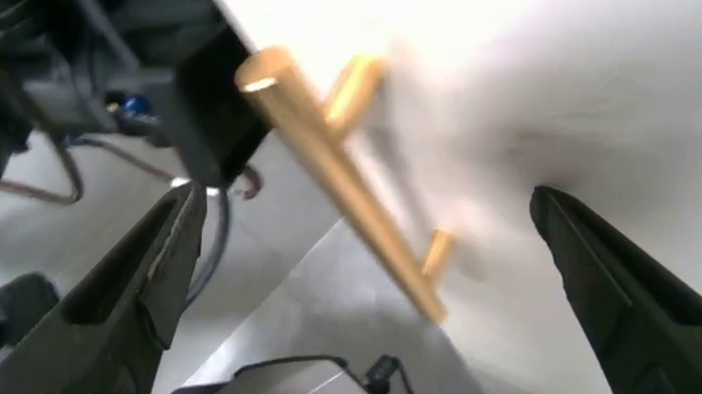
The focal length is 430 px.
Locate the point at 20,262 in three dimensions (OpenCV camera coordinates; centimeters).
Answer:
(-42.2, 8.5, 53.8)

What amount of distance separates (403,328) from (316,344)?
173 mm

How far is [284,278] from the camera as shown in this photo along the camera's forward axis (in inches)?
34.01

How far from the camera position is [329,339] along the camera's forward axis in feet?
2.655

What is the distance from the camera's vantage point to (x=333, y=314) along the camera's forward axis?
83.3 centimetres

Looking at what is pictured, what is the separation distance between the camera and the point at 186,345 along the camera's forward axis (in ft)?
2.597

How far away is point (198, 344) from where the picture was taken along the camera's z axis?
2.631 ft

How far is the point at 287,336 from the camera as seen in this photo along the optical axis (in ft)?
2.767

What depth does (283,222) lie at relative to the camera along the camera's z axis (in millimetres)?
789

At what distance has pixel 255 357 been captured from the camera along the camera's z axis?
0.849 meters

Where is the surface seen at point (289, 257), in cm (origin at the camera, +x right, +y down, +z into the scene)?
(-12.1, 12.0, 84.6)

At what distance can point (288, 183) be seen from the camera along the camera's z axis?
0.747 m

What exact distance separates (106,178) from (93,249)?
0.110 m

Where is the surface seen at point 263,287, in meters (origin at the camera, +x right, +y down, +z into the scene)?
(-0.172, 0.179, 0.838)
